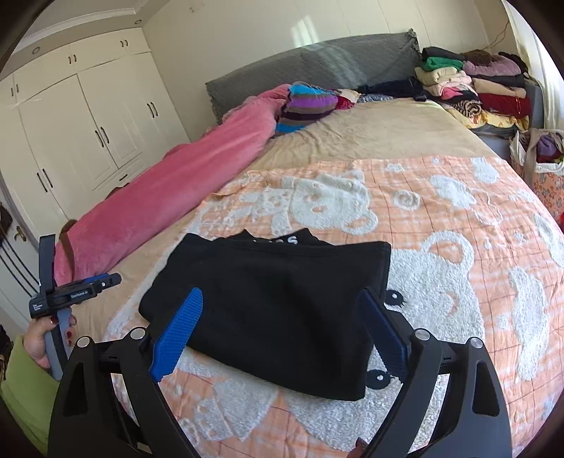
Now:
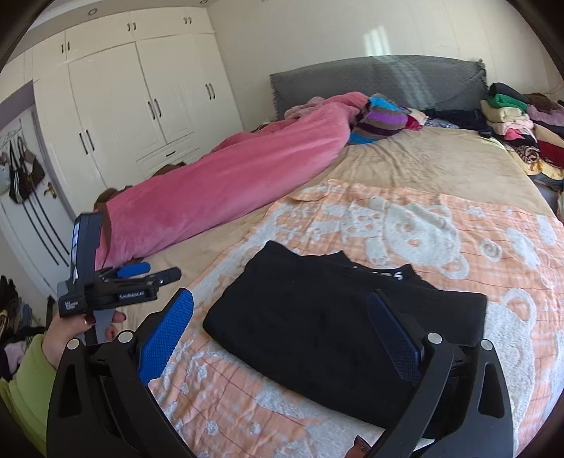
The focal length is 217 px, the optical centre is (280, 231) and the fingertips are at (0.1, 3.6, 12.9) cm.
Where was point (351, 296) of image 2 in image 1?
[247, 265]
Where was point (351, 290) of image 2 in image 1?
[248, 260]
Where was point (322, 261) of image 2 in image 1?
[228, 241]
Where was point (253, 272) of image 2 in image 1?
[173, 262]
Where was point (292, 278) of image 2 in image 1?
[201, 259]
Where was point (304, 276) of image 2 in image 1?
[212, 257]
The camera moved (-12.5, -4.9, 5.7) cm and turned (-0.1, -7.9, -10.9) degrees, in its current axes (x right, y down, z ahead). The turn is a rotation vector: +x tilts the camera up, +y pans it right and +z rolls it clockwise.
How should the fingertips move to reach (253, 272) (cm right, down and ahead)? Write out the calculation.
Match in image 1: (173, 262)
Lens distortion: too large to triangulate
Estimated depth: about 38.3 cm
Right of the camera: about -4.8 cm
Down from the camera: about 7.4 cm
From the fingertips = (right, down, depth) - fingertips = (-4.8, 7.4, 38.3) - (0.1, 3.6, 12.9) = (-4.9, 3.8, 25.4) cm
Would the fingertips close on that exact spot? no
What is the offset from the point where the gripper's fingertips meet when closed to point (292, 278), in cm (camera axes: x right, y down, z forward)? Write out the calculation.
Match in image 1: (201, 259)
Lens distortion: too large to triangulate
Estimated depth: about 35.9 cm
Right of the camera = (x - centre x) * depth / focal length = (292 - 280) * 35.9 / 217 = 2.0 cm
Down from the camera = (y - centre y) * depth / focal length = (278 - 231) * 35.9 / 217 = 7.8 cm
From the fingertips = (right, down, depth) - fingertips = (2.0, 7.8, 35.9) - (0.1, 3.6, 12.9) = (1.9, 4.2, 23.0) cm
Would the fingertips close on that exact spot? no
